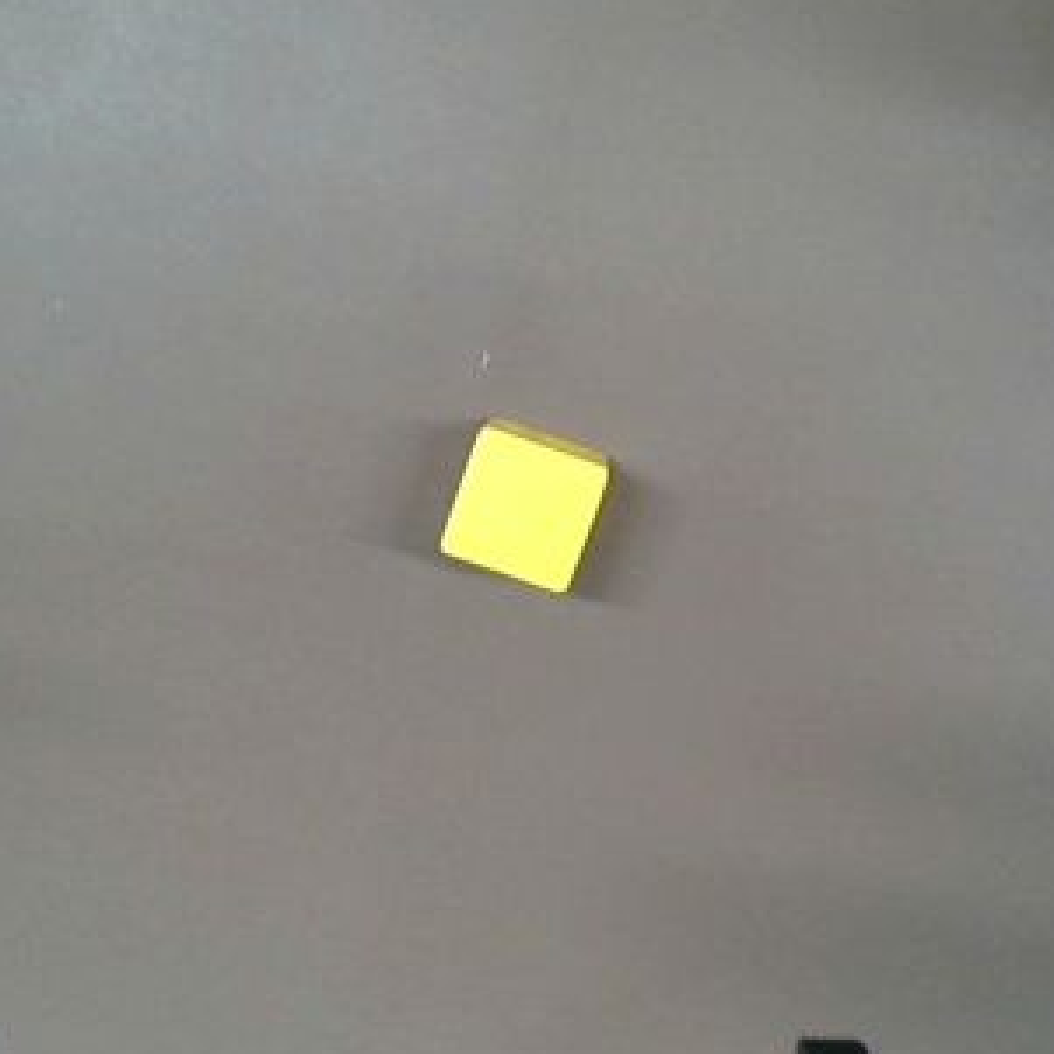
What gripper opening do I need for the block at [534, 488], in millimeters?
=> about 48 mm
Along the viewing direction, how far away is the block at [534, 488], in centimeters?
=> about 48.9 cm
